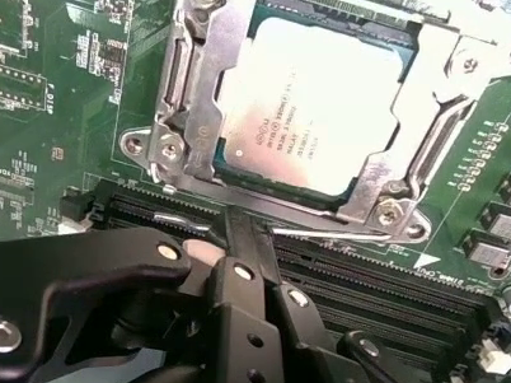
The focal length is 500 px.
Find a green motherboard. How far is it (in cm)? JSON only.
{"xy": [37, 56], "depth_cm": 15.3}
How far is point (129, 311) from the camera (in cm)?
10.6
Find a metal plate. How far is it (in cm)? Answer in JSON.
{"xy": [309, 94], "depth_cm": 13.7}
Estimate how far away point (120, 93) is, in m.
0.155
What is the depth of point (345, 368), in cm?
9.8
